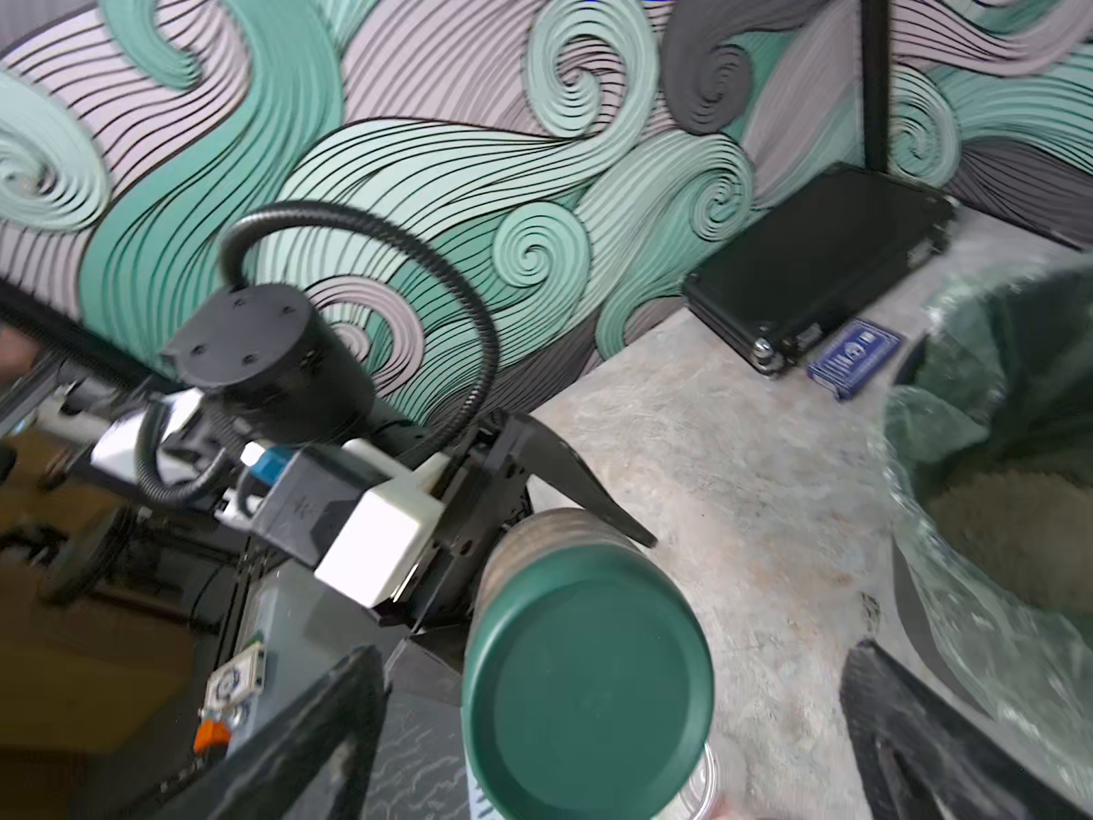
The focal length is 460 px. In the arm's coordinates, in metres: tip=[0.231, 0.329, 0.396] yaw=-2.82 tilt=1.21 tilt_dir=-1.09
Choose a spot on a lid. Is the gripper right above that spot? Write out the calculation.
Lid: at (588, 682)
Where the gripper would land: (695, 725)
Error right in the image ≈ -0.026 m
Error up in the image ≈ 0.008 m
Image right, in the arm's axes = (cos(yaw), sin(yaw)) = (cos(-2.82), sin(-2.82)) = (-0.949, -0.316)
Image up, in the arm's axes = (-sin(yaw), cos(yaw)) = (0.316, -0.949)
Move = error right · image right + error up · image up = -0.026 · (-0.949, -0.316) + 0.008 · (0.316, -0.949) = (0.027, 0.001) m
Goal = tip + move = (0.231, 0.329) + (0.027, 0.001) = (0.258, 0.330) m
Length of the move = √(0.027² + 0.001²) = 0.027 m
Lined up (within 0.02 m)? 0.027 ≥ 0.02, so no
